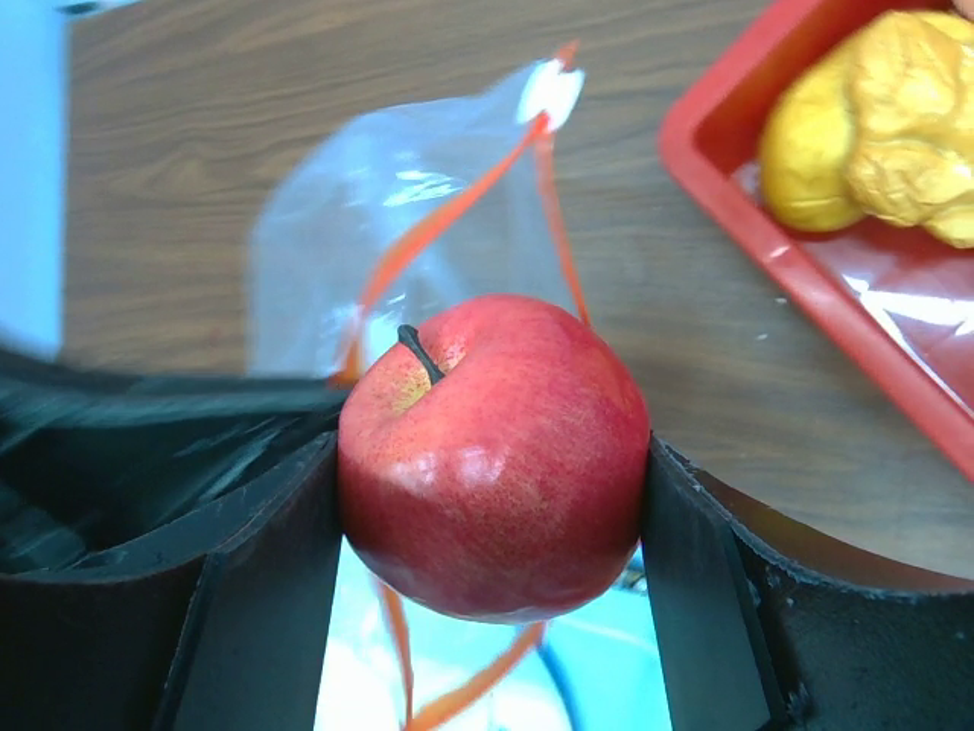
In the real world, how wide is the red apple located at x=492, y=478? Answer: I'd put it at 6.7 cm.
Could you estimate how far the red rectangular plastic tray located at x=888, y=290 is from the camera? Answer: Depth: 27.2 cm.
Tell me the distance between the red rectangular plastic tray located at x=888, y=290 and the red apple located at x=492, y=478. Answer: Roughly 24.7 cm.
